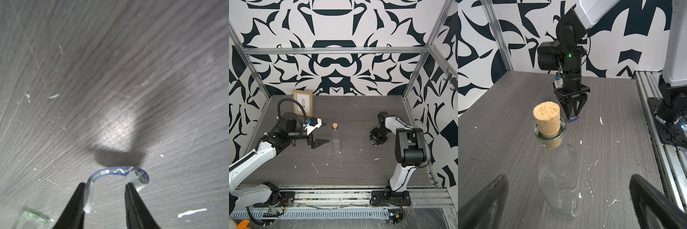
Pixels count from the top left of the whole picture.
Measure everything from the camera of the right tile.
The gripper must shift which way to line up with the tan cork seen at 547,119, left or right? left
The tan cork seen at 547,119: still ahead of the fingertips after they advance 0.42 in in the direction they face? Yes
